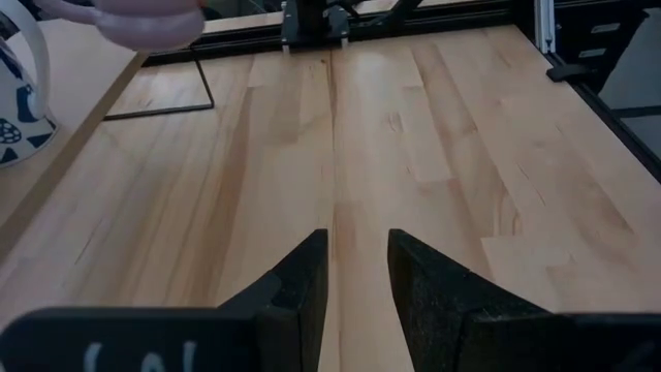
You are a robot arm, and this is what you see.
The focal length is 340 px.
### Would a robot be mistaken if it reported that the white mug seen at x=28, y=129 appears left of the pale purple ribbed mug seen at x=146, y=25 in the camera image?
no

### From the camera's angle, does the pale purple ribbed mug seen at x=146, y=25 head right if it's pushed at the white mug seen at x=28, y=129?
no

### If this photo were printed on thin paper and viewed from the printed side, on which side would the handle seen at x=39, y=52 be: right or left?
left

